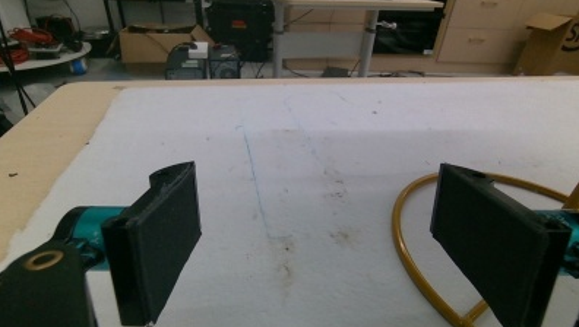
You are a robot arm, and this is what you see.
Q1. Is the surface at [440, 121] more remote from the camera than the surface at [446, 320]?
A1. Yes

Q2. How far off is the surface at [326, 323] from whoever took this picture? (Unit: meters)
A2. Its depth is about 0.146 m.

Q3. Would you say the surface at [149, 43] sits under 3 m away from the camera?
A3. Yes

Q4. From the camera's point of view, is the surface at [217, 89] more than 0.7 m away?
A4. No

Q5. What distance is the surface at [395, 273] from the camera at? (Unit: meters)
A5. About 0.172 m.

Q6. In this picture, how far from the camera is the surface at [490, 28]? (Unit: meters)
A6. Estimated at 2.766 m.

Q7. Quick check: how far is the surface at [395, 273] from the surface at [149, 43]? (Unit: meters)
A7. Estimated: 2.586 m.

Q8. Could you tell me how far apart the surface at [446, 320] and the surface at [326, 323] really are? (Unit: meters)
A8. About 0.057 m apart.

